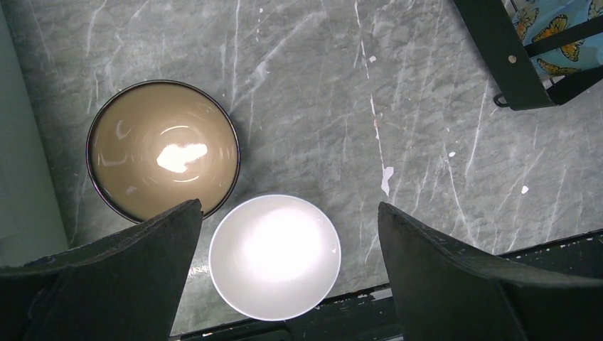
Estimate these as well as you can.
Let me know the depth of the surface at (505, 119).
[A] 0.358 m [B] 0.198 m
[A] 0.358 m
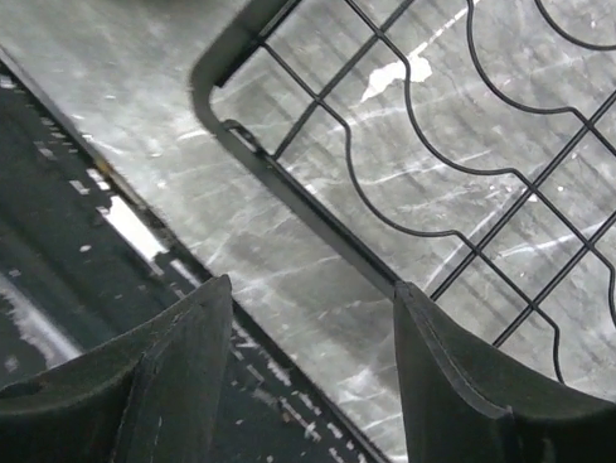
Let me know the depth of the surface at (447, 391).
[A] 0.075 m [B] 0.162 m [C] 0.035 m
[A] 0.075 m
